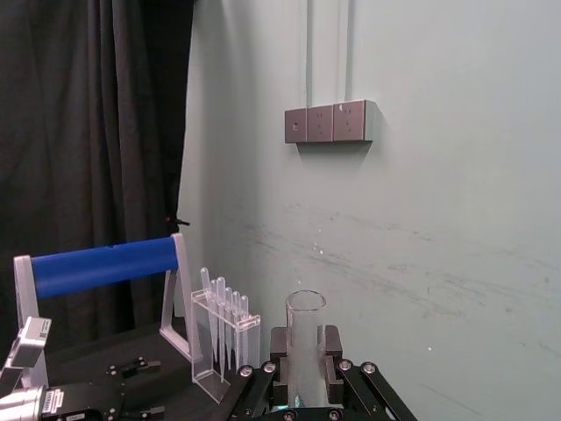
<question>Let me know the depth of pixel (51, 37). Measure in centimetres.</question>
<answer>104.9 centimetres.</answer>
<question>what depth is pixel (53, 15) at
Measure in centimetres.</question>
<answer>104.5 centimetres.</answer>
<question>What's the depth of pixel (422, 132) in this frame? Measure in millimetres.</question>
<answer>678 millimetres.</answer>
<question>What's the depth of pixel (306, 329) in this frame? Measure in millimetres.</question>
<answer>146 millimetres.</answer>
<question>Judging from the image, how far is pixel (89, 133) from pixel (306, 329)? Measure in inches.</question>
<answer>44.5 inches.</answer>
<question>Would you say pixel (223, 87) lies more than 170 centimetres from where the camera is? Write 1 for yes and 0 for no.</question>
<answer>0</answer>
